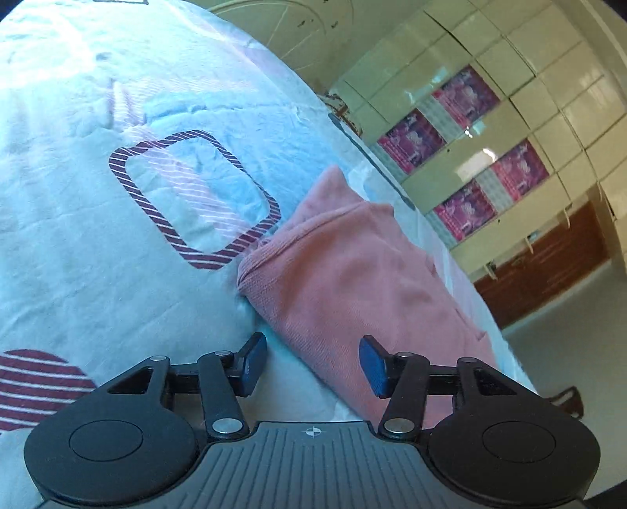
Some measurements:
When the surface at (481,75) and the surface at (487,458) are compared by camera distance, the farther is the surface at (481,75).
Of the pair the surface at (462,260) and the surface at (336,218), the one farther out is the surface at (462,260).
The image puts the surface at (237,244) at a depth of 17 centimeters.
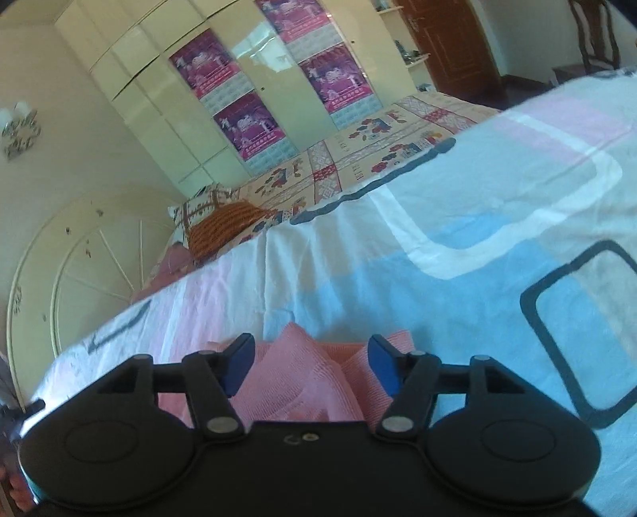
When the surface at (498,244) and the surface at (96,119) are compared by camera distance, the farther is the surface at (96,119).
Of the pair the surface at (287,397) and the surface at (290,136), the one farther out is the surface at (290,136).
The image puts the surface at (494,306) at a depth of 16 centimeters.
